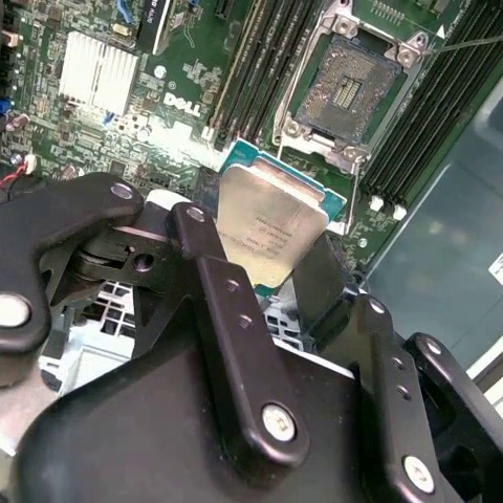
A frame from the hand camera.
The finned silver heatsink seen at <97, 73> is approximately 4 centimetres in width.
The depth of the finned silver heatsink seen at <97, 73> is 27 centimetres.
